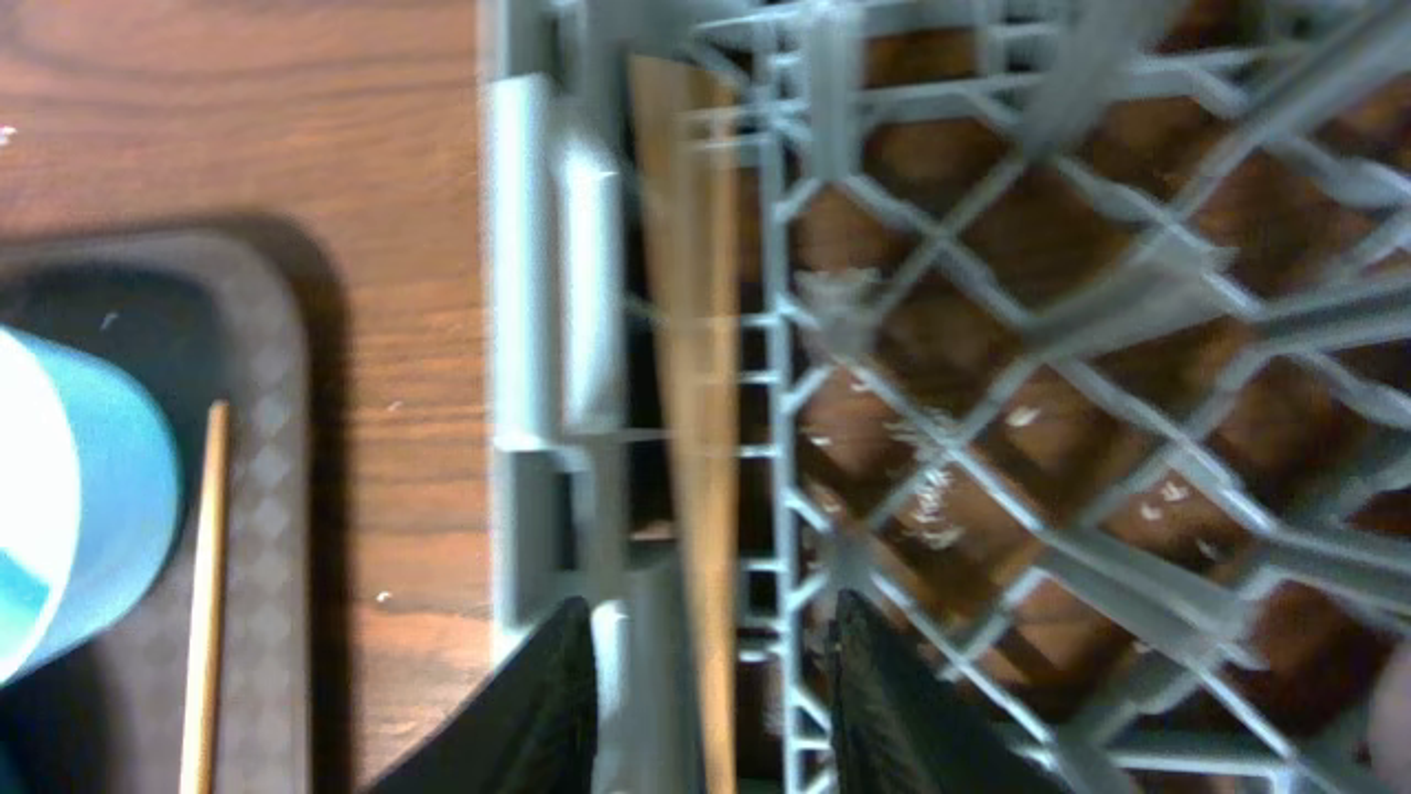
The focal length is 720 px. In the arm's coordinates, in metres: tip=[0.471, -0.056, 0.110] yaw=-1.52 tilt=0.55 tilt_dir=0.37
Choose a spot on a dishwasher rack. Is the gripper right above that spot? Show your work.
Dishwasher rack: pixel (556, 349)
Going straight down, the gripper lands at: (772, 555)
Error right in the image ≈ -0.031 m
Error up in the image ≈ 0.046 m
Image right, in the arm's axes = (cos(yaw), sin(yaw)) = (cos(-1.52), sin(-1.52)) = (0.051, -0.999)
Image up, in the arm's axes = (-sin(yaw), cos(yaw)) = (0.999, 0.051)
Move = error right * image right + error up * image up = -0.031 * (0.051, -0.999) + 0.046 * (0.999, 0.051) = (0.044, 0.033) m
Target = tip + move = (0.471, -0.056) + (0.044, 0.033) = (0.515, -0.023) m
Length of the move = sqrt(0.044^2 + 0.033^2) = 0.055 m
Lined up (within 0.02 m)? 0.055 >= 0.02, so no
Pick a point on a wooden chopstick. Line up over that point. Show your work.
Wooden chopstick: pixel (208, 592)
Going straight down, the gripper lands at: (772, 555)
Error right in the image ≈ -0.195 m
Error up in the image ≈ -0.021 m
Image right, in the arm's axes = (cos(yaw), sin(yaw)) = (cos(-1.52), sin(-1.52)) = (0.051, -0.999)
Image up, in the arm's axes = (-sin(yaw), cos(yaw)) = (0.999, 0.051)
Move = error right * image right + error up * image up = -0.195 * (0.051, -0.999) + (-0.021) * (0.999, 0.051) = (-0.031, 0.194) m
Target = tip + move = (0.471, -0.056) + (-0.031, 0.194) = (0.440, 0.138) m
Length of the move = sqrt((-0.031)^2 + 0.194^2) = 0.196 m
Lined up to begin with (within 0.02 m)? 0.196 >= 0.02, so no
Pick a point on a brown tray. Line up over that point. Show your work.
Brown tray: pixel (168, 301)
Going straight down, the gripper lands at: (772, 555)
Error right in the image ≈ -0.217 m
Error up in the image ≈ 0.081 m
Image right, in the arm's axes = (cos(yaw), sin(yaw)) = (cos(-1.52), sin(-1.52)) = (0.051, -0.999)
Image up, in the arm's axes = (-sin(yaw), cos(yaw)) = (0.999, 0.051)
Move = error right * image right + error up * image up = -0.217 * (0.051, -0.999) + 0.081 * (0.999, 0.051) = (0.070, 0.221) m
Target = tip + move = (0.471, -0.056) + (0.070, 0.221) = (0.541, 0.165) m
Length of the move = sqrt(0.070^2 + 0.221^2) = 0.232 m
Lined up to begin with (within 0.02 m)? 0.232 >= 0.02, so no
